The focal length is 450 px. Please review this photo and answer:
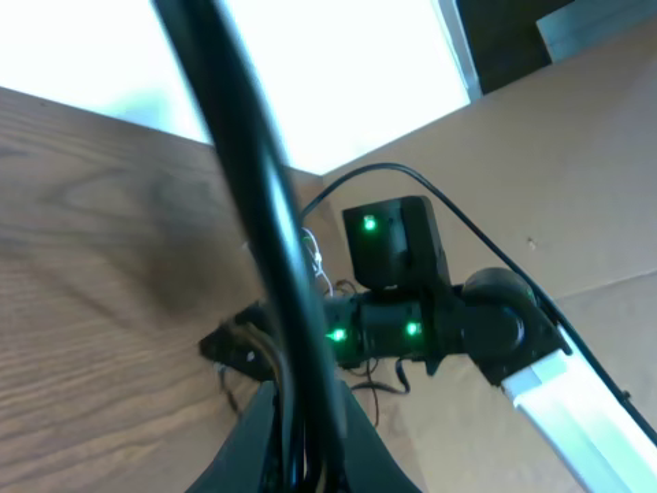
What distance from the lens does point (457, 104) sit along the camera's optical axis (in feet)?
2.94

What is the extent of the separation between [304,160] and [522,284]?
0.63m

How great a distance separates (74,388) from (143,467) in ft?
0.31

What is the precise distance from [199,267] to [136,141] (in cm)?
16.7

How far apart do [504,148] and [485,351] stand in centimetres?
67.7

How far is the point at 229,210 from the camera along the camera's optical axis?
25.40 inches

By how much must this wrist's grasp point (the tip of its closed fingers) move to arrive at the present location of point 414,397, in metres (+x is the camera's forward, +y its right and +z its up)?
(0.875, 0.190, -0.293)

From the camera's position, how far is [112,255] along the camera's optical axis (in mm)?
430

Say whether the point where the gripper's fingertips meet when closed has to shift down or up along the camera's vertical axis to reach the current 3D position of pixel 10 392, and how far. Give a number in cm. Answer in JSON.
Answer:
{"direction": "down", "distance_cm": 7.1}

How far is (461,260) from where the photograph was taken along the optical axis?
0.92 meters

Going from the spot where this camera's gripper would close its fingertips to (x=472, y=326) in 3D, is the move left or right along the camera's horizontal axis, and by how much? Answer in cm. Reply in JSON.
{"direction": "right", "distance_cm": 10.2}

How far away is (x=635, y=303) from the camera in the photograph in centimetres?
80.5

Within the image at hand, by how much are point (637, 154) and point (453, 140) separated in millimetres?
312

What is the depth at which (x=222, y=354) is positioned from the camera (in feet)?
1.28

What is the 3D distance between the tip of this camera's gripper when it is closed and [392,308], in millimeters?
254

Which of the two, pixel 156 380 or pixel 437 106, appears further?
pixel 437 106

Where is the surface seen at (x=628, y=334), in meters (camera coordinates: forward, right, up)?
(0.810, 0.531, -0.156)

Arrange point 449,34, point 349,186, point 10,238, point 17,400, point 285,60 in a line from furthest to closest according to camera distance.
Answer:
point 349,186 → point 449,34 → point 285,60 → point 10,238 → point 17,400

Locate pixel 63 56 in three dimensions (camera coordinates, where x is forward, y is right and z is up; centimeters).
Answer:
(37.7, -23.4, 16.7)

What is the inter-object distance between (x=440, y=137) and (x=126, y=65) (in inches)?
26.17

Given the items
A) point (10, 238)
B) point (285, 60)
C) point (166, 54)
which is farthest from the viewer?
point (285, 60)

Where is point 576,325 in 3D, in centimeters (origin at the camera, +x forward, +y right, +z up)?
(84.2, 45.7, -14.5)

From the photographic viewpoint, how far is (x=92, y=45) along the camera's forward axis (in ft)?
1.24

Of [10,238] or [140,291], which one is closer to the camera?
[10,238]

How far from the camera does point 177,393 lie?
1.452 feet

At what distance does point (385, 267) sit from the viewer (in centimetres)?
33.5

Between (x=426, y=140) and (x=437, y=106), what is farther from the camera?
(x=426, y=140)
